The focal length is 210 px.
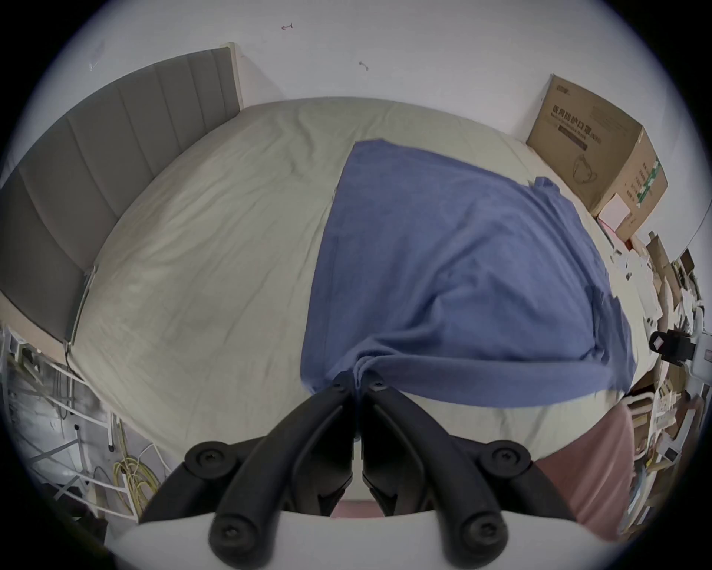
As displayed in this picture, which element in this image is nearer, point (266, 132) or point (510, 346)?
point (510, 346)

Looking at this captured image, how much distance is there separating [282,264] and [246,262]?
0.147ft

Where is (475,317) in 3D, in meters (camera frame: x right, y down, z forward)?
(0.119, 0.031, 0.189)

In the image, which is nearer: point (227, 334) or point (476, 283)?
point (227, 334)

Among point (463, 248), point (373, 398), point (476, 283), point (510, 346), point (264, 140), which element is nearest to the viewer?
point (373, 398)

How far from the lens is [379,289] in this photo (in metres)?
0.202

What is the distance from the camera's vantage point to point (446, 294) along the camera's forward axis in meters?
0.195

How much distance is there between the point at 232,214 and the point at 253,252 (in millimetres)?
91

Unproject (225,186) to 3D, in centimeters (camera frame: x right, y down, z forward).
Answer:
(-22.8, -17.3, 29.4)

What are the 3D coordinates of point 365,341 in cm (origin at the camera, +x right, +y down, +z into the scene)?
(0.8, 4.7, 17.5)

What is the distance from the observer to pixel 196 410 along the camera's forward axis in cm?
13.3

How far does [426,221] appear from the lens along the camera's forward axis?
0.253m

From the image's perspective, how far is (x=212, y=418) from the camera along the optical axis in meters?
0.132

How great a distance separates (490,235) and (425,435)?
0.909 ft

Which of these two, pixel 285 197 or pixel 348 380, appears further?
pixel 285 197

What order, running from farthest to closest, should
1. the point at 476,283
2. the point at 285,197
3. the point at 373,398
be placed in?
1. the point at 285,197
2. the point at 476,283
3. the point at 373,398

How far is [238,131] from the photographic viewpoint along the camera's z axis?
45.7cm

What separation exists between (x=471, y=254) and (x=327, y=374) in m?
0.206

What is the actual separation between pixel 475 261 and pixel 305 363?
211 mm

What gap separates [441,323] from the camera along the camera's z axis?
0.181 metres

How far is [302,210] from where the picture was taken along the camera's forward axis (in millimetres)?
260

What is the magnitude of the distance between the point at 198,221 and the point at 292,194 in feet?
0.498

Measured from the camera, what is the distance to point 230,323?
179 mm
